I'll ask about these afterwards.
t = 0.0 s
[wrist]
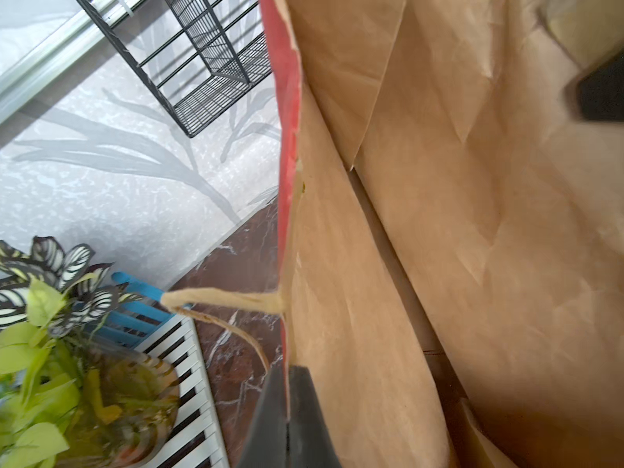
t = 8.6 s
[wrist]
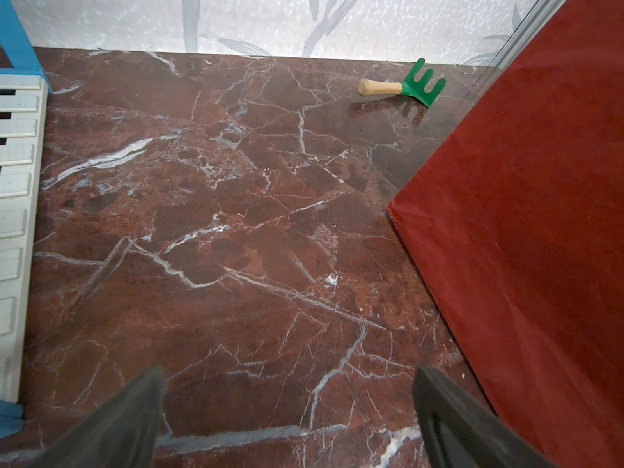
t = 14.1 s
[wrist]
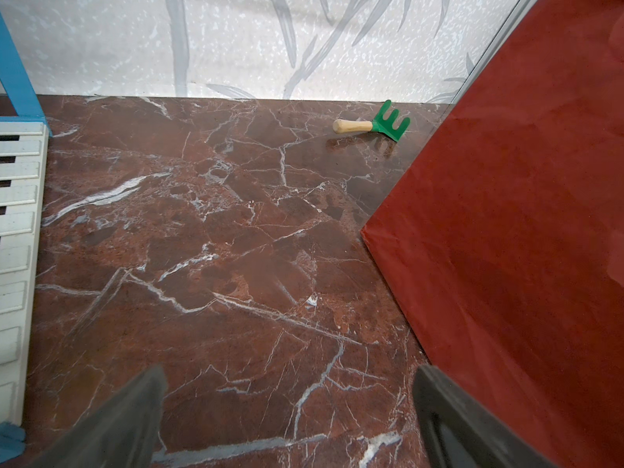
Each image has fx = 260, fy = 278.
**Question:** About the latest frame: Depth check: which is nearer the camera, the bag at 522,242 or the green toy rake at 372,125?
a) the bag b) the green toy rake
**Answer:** a)

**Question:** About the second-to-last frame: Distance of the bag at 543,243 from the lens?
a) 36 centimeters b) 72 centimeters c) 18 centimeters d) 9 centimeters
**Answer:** c)

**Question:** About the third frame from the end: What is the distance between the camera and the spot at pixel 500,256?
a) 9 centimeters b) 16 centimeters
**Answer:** b)

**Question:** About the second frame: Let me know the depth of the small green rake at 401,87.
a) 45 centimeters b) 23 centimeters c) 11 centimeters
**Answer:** a)

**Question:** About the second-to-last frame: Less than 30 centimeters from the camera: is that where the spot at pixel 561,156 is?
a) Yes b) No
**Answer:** a)

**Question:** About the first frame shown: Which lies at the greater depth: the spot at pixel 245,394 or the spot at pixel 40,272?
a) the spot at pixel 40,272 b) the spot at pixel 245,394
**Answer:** b)

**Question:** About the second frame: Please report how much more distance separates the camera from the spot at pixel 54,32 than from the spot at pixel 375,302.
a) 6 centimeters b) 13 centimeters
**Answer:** a)

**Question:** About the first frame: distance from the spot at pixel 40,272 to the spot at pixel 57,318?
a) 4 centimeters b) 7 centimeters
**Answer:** b)

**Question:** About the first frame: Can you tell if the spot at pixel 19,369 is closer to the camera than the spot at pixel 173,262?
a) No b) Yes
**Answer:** b)

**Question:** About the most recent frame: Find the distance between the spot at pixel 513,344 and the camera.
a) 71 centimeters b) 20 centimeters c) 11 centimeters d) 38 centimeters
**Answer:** b)

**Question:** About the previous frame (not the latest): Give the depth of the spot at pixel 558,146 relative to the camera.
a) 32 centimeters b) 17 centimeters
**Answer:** b)

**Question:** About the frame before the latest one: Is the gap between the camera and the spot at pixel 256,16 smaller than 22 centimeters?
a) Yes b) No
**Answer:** b)

